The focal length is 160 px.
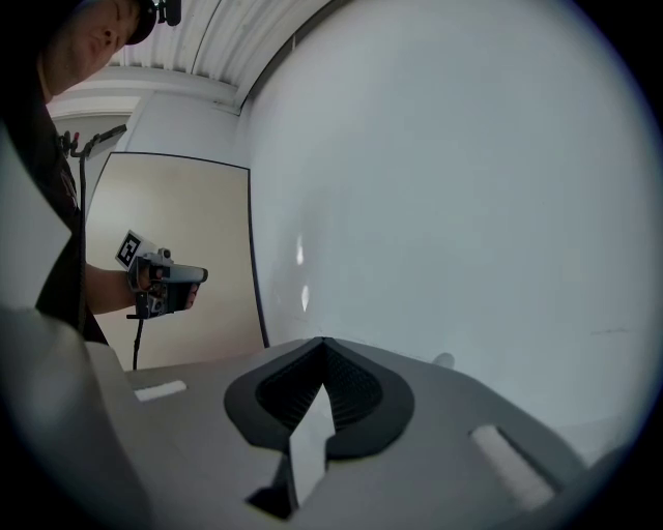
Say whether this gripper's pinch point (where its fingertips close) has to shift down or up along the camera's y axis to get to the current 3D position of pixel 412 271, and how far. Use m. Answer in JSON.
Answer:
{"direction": "up", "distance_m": 0.032}

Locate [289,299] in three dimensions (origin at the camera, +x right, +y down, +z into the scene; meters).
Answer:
(-0.152, 0.151, 0.586)

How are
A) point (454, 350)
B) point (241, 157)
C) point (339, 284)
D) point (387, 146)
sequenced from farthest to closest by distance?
point (241, 157)
point (339, 284)
point (387, 146)
point (454, 350)

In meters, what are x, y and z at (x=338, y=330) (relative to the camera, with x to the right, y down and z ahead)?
(0.026, 0.197, 0.417)

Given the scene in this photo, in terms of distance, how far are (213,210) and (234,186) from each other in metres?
0.21

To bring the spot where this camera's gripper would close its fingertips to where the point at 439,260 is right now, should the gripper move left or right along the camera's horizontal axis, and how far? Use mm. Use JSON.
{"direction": "right", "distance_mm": 202}

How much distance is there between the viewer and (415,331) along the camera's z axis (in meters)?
0.27

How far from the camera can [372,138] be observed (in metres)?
0.32

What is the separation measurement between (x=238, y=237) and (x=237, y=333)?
1.694 feet

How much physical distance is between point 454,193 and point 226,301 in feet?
3.04

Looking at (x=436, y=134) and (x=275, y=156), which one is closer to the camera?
(x=436, y=134)

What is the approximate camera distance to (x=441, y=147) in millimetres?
217

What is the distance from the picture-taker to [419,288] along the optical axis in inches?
10.59

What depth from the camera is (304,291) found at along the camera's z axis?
51.8cm

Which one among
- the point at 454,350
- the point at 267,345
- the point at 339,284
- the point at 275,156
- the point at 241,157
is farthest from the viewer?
the point at 241,157

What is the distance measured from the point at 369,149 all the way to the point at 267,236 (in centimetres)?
56.0

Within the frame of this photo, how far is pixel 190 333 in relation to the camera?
536mm

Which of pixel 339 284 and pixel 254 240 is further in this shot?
pixel 254 240

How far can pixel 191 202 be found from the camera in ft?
2.12

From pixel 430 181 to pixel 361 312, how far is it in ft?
1.04

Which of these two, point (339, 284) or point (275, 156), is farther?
point (275, 156)

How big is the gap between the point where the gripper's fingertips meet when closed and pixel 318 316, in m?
0.39

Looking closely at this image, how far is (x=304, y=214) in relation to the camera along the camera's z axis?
0.51 m

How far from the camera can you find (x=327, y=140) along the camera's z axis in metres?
0.42

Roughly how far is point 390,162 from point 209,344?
97.0 centimetres

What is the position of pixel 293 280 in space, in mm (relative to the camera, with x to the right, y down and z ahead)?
(-128, 71, 560)

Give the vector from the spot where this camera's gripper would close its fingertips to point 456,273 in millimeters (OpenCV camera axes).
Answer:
(223, -31, 116)
